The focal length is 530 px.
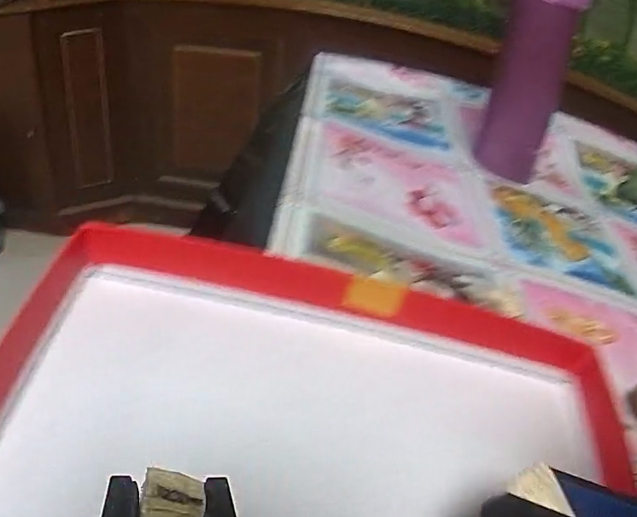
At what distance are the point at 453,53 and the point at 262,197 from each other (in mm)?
1085

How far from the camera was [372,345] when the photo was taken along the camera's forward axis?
238 millimetres

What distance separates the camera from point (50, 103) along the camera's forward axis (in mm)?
1243

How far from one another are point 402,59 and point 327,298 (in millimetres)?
1159

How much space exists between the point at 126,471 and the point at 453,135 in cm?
46.1

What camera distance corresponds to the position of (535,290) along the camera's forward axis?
329 millimetres

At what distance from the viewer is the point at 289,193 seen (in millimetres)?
334

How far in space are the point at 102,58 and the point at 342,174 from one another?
1152 millimetres

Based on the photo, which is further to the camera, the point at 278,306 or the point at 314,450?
the point at 278,306

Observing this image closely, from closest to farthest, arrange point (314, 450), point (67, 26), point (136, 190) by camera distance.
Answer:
1. point (314, 450)
2. point (67, 26)
3. point (136, 190)

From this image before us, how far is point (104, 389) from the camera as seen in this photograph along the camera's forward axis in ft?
0.596

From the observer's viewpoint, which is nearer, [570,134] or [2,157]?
[570,134]

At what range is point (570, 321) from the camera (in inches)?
12.30

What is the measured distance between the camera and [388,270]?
12.01 inches

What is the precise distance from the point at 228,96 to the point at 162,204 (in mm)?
416

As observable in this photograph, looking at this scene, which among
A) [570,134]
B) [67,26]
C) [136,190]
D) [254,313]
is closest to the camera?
[254,313]

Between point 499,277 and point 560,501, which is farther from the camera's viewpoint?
point 499,277

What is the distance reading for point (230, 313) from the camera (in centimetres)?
23.1

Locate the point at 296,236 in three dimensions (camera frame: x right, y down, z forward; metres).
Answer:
(-0.012, -0.012, 0.299)

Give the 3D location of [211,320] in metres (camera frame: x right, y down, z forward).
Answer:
(-0.046, 0.027, 0.224)

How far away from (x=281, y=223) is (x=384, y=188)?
110 mm

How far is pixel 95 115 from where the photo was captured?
134.2cm

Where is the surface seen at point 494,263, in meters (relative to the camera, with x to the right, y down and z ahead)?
(0.120, -0.001, 0.343)
